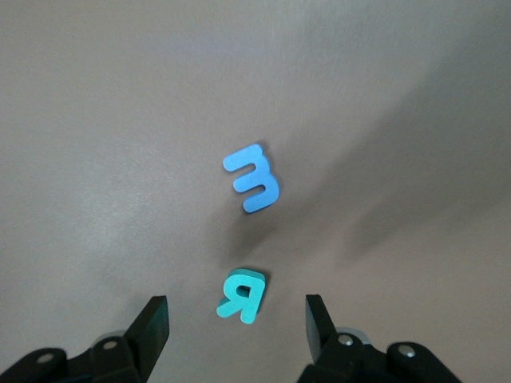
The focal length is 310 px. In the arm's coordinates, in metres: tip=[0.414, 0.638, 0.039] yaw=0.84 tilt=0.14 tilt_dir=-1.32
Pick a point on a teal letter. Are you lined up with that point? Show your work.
Teal letter: at (243, 285)
Where the gripper would land: (244, 272)
Gap right in the image ≈ 0.000 m
Gap up in the image ≈ -0.008 m
Image right, in the arm's axes = (cos(yaw), sin(yaw)) = (cos(0.84), sin(0.84)) = (0.667, 0.745)
Image up, in the arm's axes = (-sin(yaw), cos(yaw)) = (-0.745, 0.667)
Move = gap right × image right + gap up × image up = 0.000 × (0.667, 0.745) + (-0.008) × (-0.745, 0.667) = (0.006, -0.005) m
Target = tip + move = (0.414, 0.638) + (0.006, -0.005) = (0.420, 0.633) m
Length of the move = √(0.006² + (-0.005)²) = 0.008 m
Lined up (within 0.02 m)? 0.008 < 0.02, so yes
